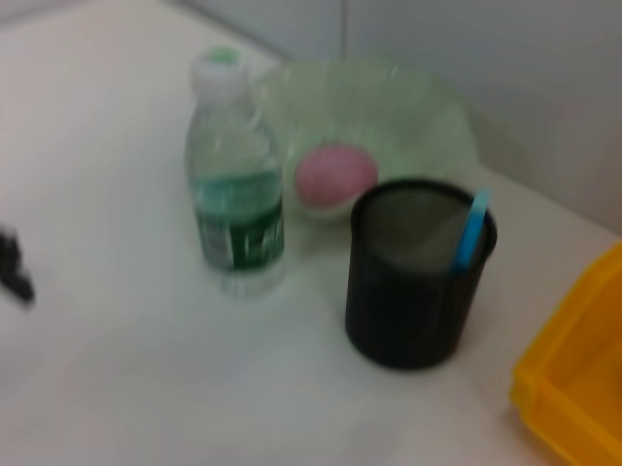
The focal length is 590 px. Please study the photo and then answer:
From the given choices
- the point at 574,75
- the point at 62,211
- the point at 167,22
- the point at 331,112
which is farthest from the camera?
the point at 167,22

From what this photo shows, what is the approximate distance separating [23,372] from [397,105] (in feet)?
1.203

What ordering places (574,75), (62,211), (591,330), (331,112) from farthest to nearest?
1. (331,112)
2. (62,211)
3. (574,75)
4. (591,330)

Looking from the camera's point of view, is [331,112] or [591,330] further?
[331,112]

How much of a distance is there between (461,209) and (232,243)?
145mm

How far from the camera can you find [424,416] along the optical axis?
0.359m

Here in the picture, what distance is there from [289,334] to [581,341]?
0.594ft

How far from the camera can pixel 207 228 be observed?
38.4 centimetres

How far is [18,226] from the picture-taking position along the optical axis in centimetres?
47.5

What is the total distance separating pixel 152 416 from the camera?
357 millimetres

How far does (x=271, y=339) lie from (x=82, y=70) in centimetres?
43.0

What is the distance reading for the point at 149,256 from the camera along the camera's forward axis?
45.3 centimetres

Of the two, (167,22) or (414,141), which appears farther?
(167,22)

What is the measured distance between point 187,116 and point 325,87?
0.146 meters

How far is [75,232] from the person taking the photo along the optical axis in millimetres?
471

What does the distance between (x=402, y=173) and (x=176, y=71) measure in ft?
0.984

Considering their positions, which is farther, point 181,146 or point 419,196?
point 181,146

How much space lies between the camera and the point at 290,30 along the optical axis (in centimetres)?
64.1

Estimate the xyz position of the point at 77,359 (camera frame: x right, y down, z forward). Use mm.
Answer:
(-156, 82, 386)

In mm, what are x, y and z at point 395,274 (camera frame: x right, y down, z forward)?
(41, 21, 312)

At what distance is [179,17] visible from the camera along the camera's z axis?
754mm

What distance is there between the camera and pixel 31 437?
34.7 cm

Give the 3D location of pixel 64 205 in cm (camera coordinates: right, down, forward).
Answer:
(-21.1, -2.4, 49.5)
